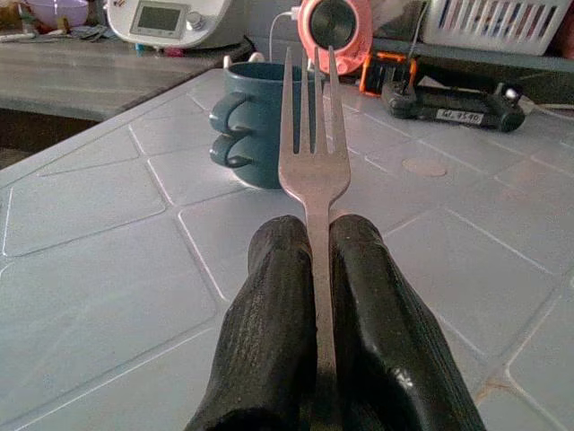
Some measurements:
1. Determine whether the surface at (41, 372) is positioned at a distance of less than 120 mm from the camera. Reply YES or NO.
NO
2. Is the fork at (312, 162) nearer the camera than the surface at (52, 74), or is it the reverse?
fork at (312, 162)
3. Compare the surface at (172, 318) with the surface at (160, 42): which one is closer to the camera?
surface at (172, 318)
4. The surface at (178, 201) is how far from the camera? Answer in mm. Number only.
277
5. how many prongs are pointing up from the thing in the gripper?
four
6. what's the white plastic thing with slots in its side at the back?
a basket
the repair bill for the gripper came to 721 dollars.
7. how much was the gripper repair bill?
the gripper repair bill was 721 dollars.
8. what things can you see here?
a fork, teal mugs, a pink round device, a white basket, a white machine with a screen and a black gripper
